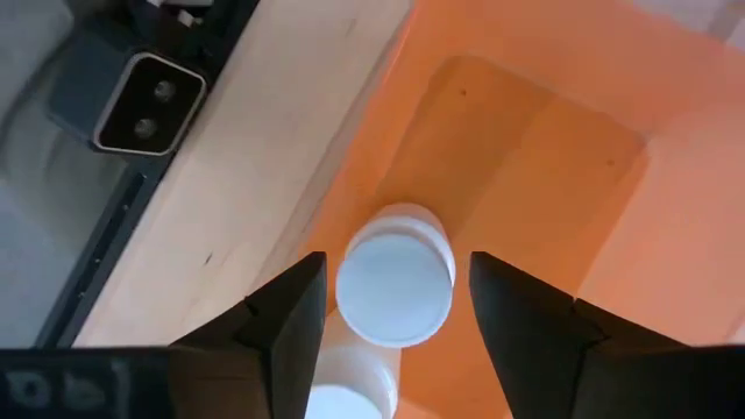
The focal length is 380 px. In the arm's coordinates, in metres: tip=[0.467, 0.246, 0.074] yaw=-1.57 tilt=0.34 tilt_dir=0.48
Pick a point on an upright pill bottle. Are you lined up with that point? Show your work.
Upright pill bottle: at (395, 286)
Going straight down, the gripper lands at: (405, 273)
Gap right in the image ≈ -0.003 m
Gap up in the image ≈ -0.003 m
Image right, in the arm's axes = (cos(yaw), sin(yaw)) = (cos(-1.57), sin(-1.57)) = (0.001, -1.000)
Image up, in the arm's axes = (-sin(yaw), cos(yaw)) = (1.000, 0.001)
Move = gap right · image right + gap up · image up = -0.003 · (0.001, -1.000) + (-0.003) · (1.000, 0.001) = (-0.003, 0.003) m
New position = tip + move = (0.467, 0.246) + (-0.003, 0.003) = (0.464, 0.249) m
Distance to move = √((-0.003)² + 0.003²) = 0.004 m
Lined up (within 0.02 m)? 0.004 < 0.02, so yes
